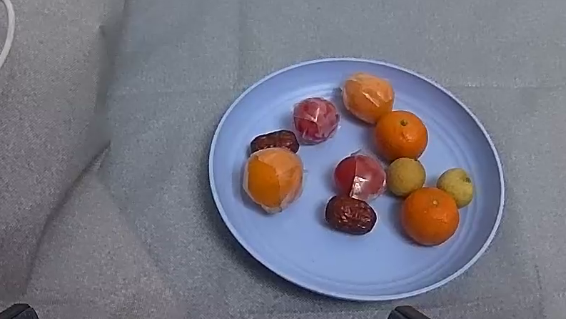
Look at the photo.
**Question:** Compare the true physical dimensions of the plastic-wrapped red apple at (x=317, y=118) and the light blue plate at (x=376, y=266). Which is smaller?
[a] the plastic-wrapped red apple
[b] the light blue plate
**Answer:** a

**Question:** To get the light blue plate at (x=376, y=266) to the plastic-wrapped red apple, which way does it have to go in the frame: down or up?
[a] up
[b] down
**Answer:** a

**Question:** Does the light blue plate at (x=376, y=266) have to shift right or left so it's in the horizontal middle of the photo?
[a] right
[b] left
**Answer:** b

